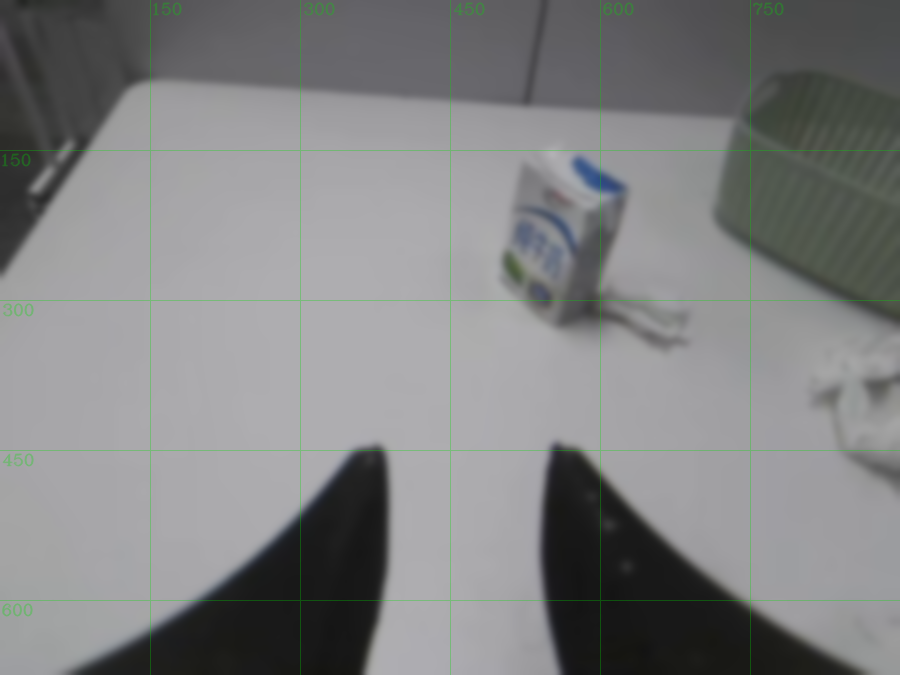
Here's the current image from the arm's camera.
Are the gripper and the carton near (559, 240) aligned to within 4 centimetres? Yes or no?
no
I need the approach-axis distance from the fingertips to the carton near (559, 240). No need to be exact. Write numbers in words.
thirty-three centimetres
